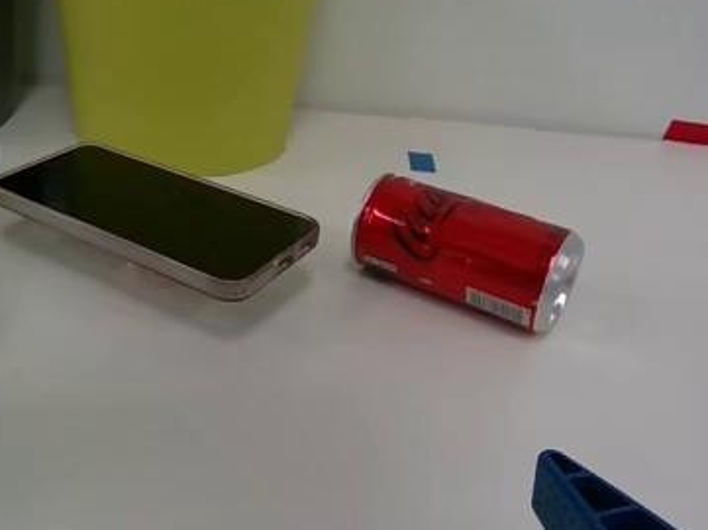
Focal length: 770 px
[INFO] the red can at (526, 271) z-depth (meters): 0.357
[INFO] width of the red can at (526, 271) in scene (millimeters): 52
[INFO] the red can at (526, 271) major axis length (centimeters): 10.9
